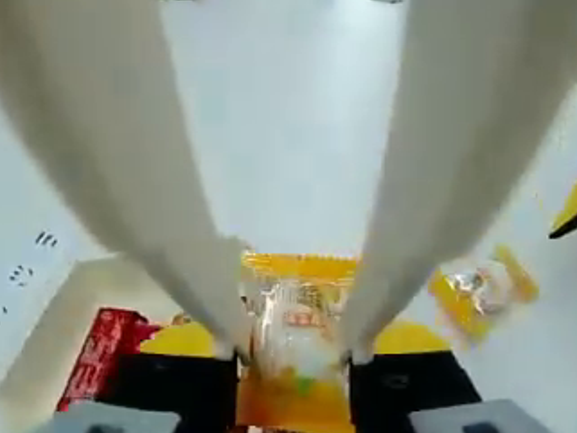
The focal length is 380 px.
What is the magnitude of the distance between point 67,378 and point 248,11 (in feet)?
2.439

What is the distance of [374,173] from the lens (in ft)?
1.085

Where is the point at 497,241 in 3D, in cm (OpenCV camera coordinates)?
(16.2, 2.5, 26.6)

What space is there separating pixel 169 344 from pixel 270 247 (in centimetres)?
18.4

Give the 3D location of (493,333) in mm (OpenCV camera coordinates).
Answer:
(131, 81, 214)

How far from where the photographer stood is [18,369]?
6.68 inches

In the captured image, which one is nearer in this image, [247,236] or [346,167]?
[247,236]

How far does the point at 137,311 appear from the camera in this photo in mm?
229

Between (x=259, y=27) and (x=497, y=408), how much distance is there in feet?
2.262

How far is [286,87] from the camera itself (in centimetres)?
45.1

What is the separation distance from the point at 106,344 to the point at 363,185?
234 mm

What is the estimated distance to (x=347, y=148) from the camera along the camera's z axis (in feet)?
1.172

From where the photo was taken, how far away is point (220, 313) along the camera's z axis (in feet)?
0.257

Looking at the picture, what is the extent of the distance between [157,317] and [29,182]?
0.242 meters

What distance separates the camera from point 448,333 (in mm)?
218

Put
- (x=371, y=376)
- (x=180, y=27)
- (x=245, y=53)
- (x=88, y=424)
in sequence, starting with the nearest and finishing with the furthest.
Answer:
(x=88, y=424), (x=371, y=376), (x=245, y=53), (x=180, y=27)

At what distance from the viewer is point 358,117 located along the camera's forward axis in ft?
1.295

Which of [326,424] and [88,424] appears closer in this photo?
[88,424]

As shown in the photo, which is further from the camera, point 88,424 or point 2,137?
point 2,137

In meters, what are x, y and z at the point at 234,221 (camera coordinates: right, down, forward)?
(-0.042, 0.005, 0.297)

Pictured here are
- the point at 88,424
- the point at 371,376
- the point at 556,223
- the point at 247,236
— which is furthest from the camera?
the point at 247,236

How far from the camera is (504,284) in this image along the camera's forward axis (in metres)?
0.219

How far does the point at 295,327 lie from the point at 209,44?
580 mm
